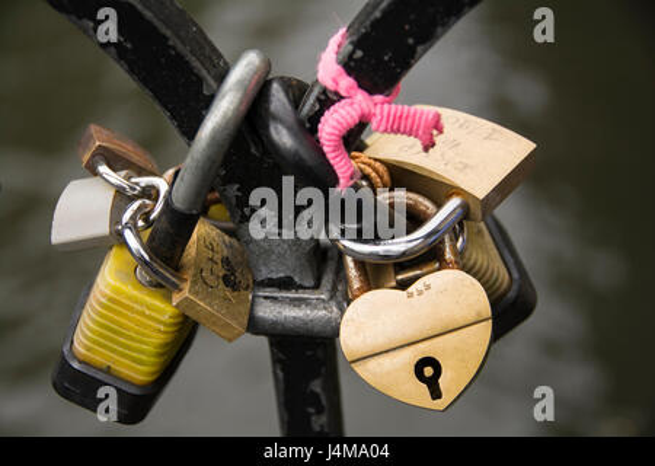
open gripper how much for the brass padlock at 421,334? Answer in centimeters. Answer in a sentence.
Side to side, the width of the brass padlock at 421,334 is about 3.8 centimeters.
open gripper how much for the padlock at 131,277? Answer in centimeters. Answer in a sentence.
Side to side, the width of the padlock at 131,277 is about 4.0 centimeters.
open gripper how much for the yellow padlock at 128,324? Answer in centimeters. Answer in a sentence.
Side to side, the width of the yellow padlock at 128,324 is about 3.7 centimeters.
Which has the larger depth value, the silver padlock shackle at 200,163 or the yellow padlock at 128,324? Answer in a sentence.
Between the silver padlock shackle at 200,163 and the yellow padlock at 128,324, the more distant from the lens is the yellow padlock.
